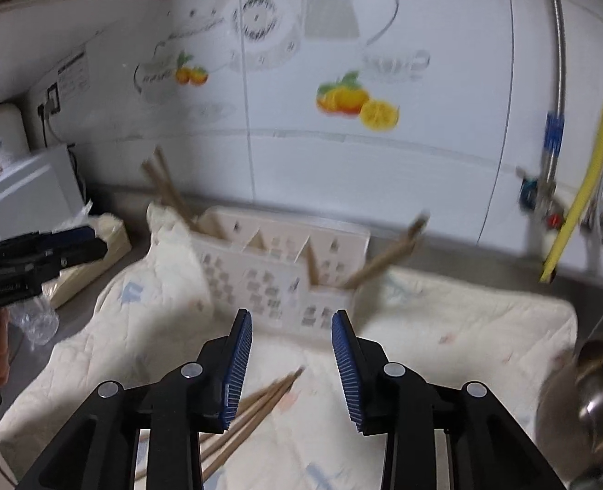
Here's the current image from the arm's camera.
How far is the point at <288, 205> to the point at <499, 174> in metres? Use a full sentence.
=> Going straight from the point at <288, 205> to the point at <499, 174> covers 0.294 m.
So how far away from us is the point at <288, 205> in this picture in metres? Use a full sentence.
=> Seen from the camera, the point at <288, 205> lies at a depth of 0.411 m.
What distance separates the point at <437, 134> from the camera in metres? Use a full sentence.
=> The estimated depth of the point at <437, 134> from the camera is 0.283 m.
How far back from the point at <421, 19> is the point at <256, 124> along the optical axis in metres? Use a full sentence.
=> The range offset of the point at <256, 124> beyond the point at <421, 19> is 0.145 m.
